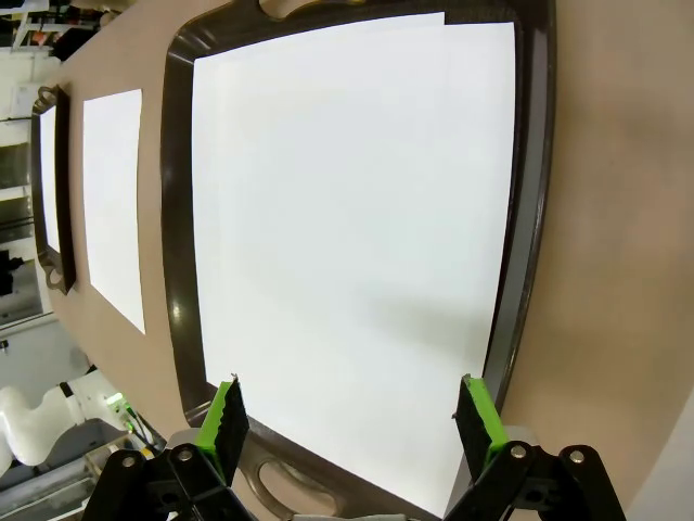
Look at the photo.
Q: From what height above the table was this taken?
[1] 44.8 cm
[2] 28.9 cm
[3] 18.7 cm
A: [3] 18.7 cm
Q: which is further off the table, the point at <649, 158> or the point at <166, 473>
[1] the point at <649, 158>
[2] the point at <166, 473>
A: [2] the point at <166, 473>
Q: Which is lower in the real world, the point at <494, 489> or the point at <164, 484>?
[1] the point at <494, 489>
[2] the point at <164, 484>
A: [1] the point at <494, 489>
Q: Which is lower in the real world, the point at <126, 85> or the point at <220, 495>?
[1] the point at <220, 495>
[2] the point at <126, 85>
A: [2] the point at <126, 85>
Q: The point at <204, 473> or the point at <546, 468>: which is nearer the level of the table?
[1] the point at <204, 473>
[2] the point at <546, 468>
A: [2] the point at <546, 468>
